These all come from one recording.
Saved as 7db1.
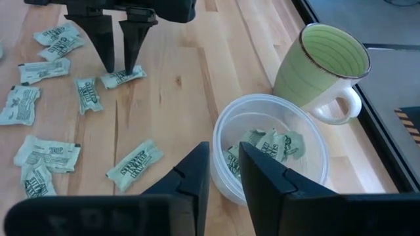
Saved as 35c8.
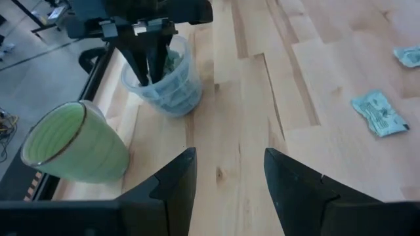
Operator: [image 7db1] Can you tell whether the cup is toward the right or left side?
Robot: Right
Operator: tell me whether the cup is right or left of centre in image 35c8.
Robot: Left
